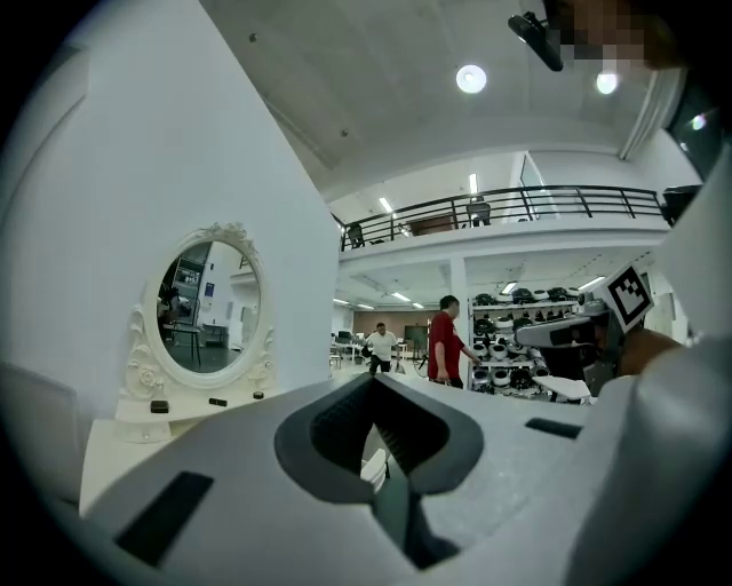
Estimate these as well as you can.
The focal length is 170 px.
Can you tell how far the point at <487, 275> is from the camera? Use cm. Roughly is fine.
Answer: 365 cm
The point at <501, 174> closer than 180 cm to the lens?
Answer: no
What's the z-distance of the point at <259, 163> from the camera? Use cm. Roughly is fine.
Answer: 73 cm
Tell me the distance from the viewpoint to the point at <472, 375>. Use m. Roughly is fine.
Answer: 2.21 m
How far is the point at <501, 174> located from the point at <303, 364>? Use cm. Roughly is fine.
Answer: 604 cm
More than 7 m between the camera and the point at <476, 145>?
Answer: no
